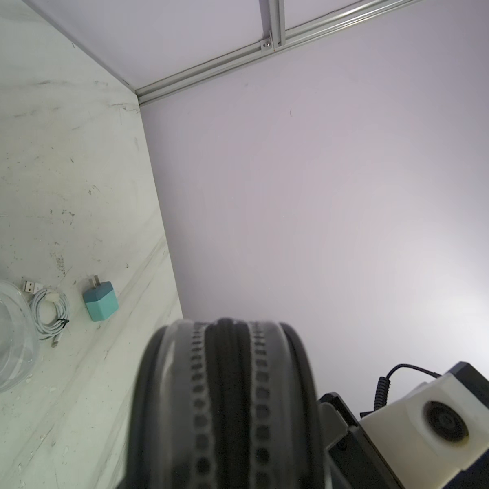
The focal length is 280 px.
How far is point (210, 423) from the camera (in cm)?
6.3
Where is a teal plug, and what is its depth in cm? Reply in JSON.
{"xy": [100, 299], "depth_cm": 41.8}
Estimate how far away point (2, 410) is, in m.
0.29
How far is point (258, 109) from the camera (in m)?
0.72
